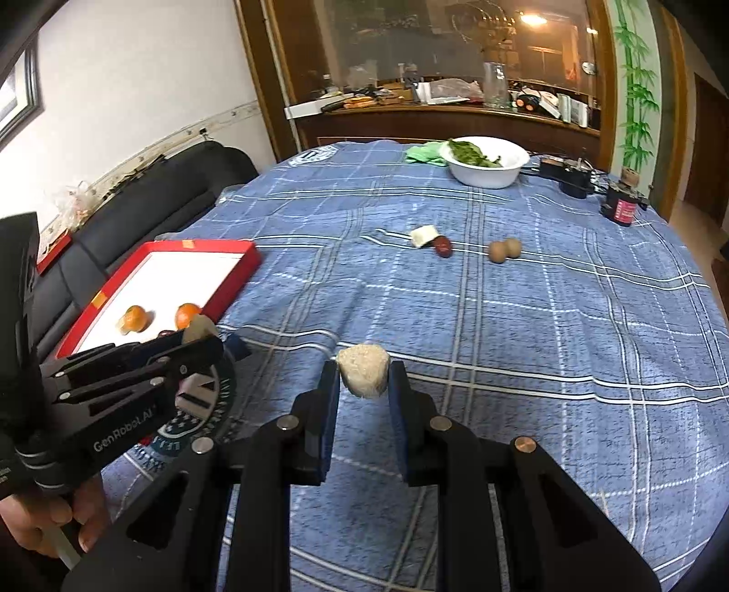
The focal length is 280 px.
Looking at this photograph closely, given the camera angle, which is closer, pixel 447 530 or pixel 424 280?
pixel 447 530

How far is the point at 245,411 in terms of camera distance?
17.5 cm

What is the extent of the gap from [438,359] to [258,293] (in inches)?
6.91

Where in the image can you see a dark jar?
(622, 205)

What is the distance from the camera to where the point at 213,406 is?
0.590 feet

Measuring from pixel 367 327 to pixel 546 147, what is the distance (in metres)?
0.694

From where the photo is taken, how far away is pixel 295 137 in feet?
4.073

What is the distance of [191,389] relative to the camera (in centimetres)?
19.3

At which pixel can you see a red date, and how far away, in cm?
(442, 247), 25.4 cm

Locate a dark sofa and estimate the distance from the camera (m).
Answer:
(151,205), 0.840 m

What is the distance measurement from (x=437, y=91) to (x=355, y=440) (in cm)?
98.5

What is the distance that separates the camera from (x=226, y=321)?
24.1 centimetres

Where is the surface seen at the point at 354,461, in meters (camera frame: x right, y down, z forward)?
(-0.004, 0.092, 0.142)

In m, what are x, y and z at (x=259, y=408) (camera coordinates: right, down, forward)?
(-0.070, 0.075, 0.176)

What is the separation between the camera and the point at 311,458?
66 mm

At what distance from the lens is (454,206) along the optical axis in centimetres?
29.1

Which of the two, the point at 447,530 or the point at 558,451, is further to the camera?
the point at 558,451

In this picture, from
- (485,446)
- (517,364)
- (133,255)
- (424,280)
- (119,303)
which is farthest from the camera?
(133,255)

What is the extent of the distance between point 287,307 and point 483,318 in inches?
6.45

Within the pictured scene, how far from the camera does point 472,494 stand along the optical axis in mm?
48

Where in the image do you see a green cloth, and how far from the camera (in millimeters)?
[424, 153], 469 millimeters
